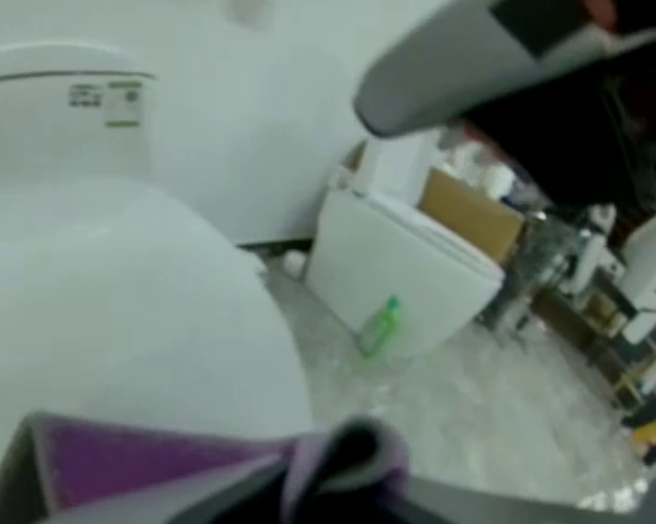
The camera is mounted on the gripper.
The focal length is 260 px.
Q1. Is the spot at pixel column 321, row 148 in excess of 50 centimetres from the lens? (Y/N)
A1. Y

